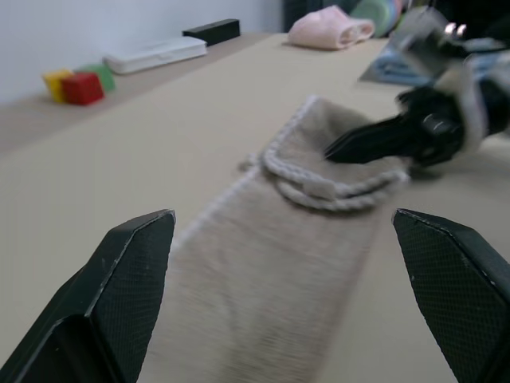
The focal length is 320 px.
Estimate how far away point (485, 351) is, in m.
0.061
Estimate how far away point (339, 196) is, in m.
0.231
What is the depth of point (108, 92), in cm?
51.4
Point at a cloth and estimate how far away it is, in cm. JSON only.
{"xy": [327, 28], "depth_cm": 63.3}
